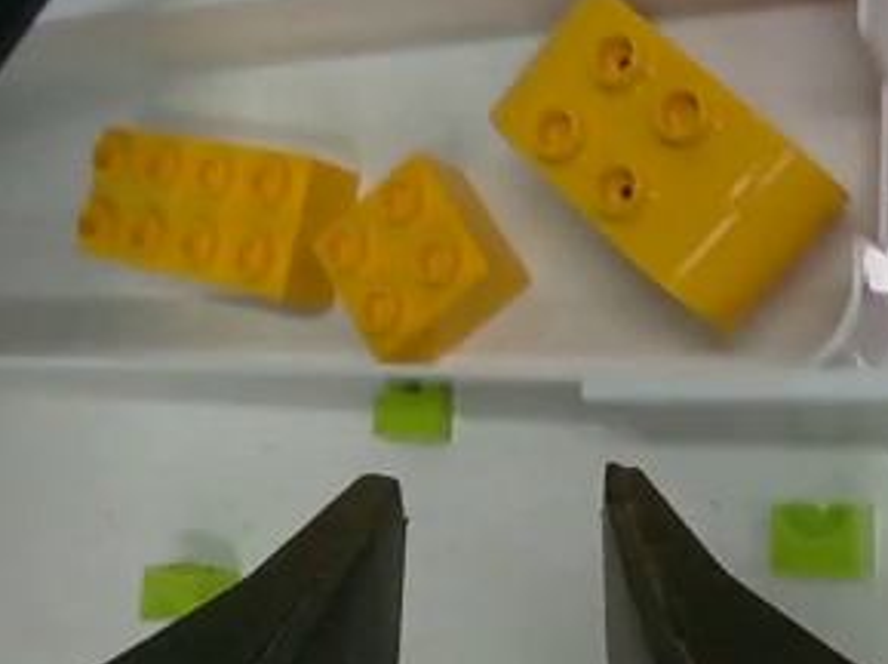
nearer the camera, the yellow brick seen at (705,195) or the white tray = The yellow brick.
